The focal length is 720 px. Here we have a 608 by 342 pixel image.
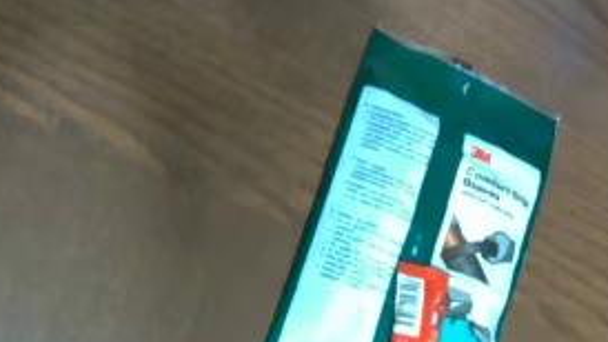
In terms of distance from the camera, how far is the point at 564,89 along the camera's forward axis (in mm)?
477

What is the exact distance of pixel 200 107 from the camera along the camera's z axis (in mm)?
402

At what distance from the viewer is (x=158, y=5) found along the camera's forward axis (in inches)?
16.03

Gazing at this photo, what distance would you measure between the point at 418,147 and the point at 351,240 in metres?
0.07

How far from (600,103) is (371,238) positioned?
20.4cm

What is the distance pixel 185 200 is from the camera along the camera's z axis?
15.32 inches

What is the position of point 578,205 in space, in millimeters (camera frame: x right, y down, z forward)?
(181, 23, 461)

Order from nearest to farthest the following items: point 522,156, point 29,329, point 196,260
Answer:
point 29,329 → point 196,260 → point 522,156

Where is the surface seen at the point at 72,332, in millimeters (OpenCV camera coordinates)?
(-112, 79, 361)

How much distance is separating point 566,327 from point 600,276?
43 mm

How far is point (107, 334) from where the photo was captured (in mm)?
365

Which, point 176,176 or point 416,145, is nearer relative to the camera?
point 176,176

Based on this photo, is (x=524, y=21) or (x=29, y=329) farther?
(x=524, y=21)

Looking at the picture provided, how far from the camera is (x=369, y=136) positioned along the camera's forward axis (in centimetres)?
41.8

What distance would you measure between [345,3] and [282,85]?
68 millimetres

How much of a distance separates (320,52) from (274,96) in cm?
4.1

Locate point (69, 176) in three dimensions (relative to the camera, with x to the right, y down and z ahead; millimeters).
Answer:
(-117, 3, 375)

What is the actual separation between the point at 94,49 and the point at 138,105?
3.7 centimetres

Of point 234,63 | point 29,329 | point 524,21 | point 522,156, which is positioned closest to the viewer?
point 29,329

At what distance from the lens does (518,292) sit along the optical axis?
436 millimetres

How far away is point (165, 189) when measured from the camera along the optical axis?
0.39m

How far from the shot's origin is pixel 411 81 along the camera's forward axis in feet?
1.43

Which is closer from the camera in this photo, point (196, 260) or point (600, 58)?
point (196, 260)
